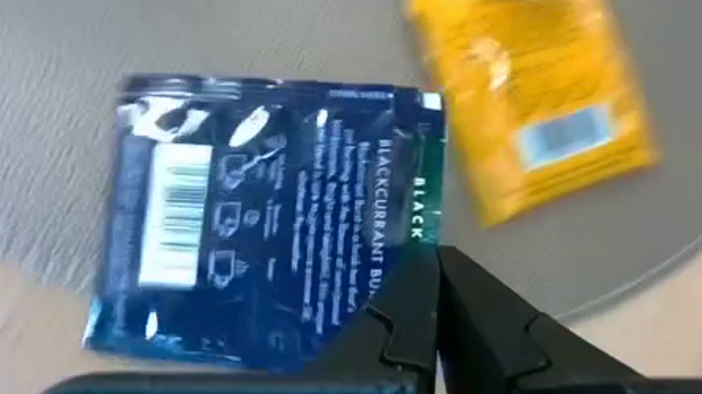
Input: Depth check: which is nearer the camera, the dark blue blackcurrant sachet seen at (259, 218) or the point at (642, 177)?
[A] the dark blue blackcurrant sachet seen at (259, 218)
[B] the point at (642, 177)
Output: A
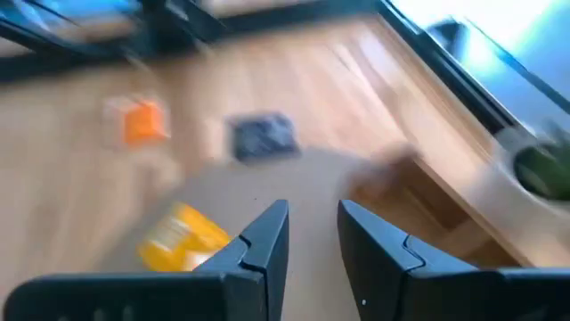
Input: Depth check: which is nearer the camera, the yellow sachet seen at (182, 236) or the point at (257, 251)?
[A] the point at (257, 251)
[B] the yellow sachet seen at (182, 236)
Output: A
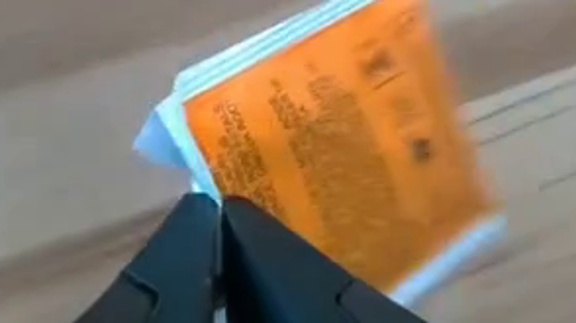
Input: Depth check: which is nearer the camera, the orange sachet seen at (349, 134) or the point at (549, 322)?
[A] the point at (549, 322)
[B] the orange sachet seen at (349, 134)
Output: B
